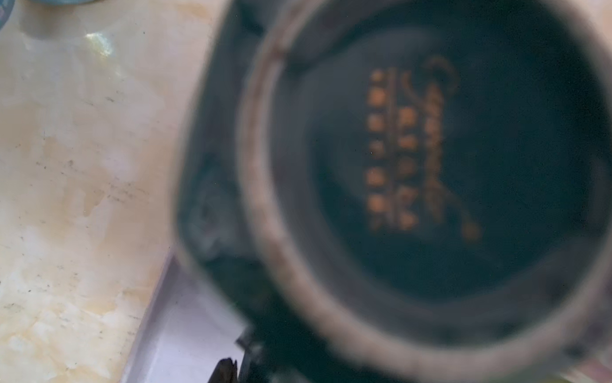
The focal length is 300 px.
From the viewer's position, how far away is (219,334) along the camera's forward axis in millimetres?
127

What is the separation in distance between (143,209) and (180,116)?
4.5 centimetres

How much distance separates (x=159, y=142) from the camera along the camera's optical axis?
0.445ft

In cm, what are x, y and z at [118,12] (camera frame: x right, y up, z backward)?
(-9.3, 8.3, -14.0)

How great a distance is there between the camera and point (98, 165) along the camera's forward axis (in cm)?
12.8

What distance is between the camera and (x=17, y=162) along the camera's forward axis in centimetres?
12.1

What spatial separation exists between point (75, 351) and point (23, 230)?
0.056 metres

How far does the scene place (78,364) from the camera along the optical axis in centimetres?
11.5

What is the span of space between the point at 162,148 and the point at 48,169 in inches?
2.08

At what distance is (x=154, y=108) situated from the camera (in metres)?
0.137

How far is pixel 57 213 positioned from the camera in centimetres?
12.1

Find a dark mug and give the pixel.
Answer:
(435,161)

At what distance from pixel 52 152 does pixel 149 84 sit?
5.4 centimetres

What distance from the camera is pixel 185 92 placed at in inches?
5.58

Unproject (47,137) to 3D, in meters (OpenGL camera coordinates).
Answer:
(-0.121, 0.024, -0.125)
